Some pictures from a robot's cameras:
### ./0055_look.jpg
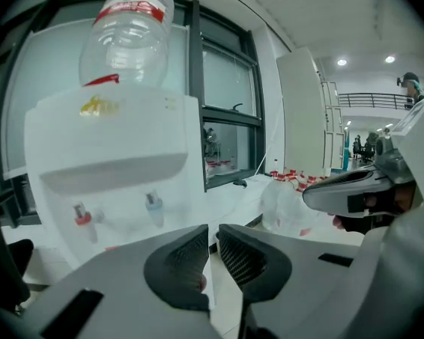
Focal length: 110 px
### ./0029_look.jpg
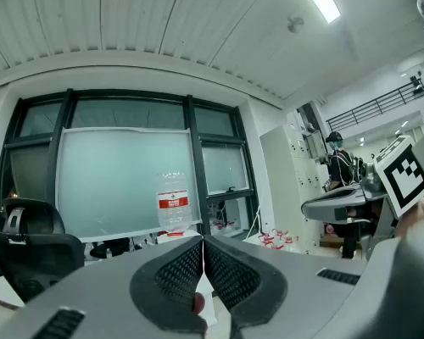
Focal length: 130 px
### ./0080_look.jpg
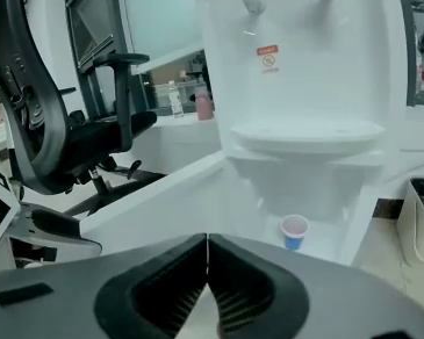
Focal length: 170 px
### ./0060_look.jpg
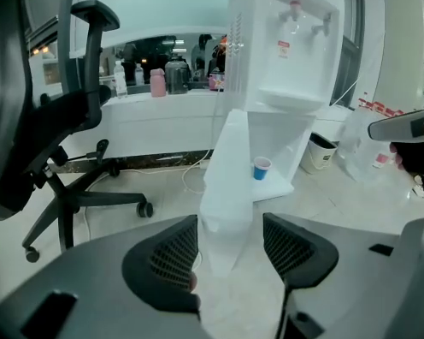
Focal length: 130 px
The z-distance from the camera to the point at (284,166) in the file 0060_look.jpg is fifty-three centimetres.
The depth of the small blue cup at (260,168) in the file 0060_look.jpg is fifty centimetres.
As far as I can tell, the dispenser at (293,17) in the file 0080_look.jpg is nineteen centimetres from the camera.
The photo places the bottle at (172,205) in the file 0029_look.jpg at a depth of seventy-eight centimetres.
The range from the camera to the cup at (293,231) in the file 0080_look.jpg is forty-five centimetres.
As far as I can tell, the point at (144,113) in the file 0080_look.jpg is seventy-three centimetres from the camera.
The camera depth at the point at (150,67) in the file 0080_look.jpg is one hundred nine centimetres.
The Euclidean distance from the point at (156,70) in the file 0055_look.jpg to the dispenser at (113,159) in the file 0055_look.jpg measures ninety-four centimetres.
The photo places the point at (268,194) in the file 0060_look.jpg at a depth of fifty-one centimetres.
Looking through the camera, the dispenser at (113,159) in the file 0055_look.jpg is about twelve centimetres away.
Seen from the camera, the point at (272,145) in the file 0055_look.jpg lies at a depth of one hundred twenty-one centimetres.
